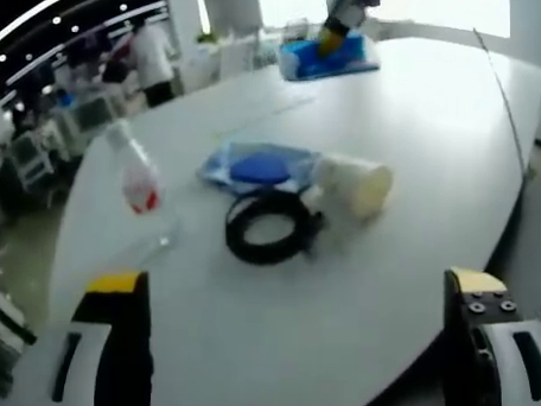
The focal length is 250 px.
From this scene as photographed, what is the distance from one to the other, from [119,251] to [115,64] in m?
2.074

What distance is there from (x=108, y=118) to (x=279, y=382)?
7.672ft

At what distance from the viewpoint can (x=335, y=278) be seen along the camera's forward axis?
24.8cm

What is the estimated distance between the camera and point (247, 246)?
0.292m

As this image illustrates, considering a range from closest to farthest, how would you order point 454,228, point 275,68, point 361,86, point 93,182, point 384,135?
point 454,228, point 384,135, point 93,182, point 361,86, point 275,68

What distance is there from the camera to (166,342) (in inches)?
8.72

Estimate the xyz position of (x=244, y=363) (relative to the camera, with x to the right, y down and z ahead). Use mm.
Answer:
(-26, 148, 197)

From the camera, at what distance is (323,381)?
0.171 m

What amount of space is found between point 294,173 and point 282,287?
0.184 meters

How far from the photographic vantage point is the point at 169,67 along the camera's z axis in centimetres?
230.4

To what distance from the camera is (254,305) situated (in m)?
0.244

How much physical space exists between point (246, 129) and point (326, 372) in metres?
0.511

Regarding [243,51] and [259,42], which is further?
[259,42]

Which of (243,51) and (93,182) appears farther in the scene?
(243,51)

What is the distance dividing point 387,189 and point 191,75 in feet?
10.168

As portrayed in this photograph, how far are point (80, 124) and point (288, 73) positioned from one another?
7.569 feet

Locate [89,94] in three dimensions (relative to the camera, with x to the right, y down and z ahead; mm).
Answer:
(-1595, -848, 1616)

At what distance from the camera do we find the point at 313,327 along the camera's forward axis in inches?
8.40

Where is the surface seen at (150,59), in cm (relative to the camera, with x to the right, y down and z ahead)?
(-129.7, -141.4, 210.0)

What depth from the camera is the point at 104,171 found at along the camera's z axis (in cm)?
56.9

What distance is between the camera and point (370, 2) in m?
0.239

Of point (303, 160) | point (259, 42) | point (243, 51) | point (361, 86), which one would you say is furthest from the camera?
point (259, 42)

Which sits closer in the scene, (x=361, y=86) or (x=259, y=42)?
(x=361, y=86)
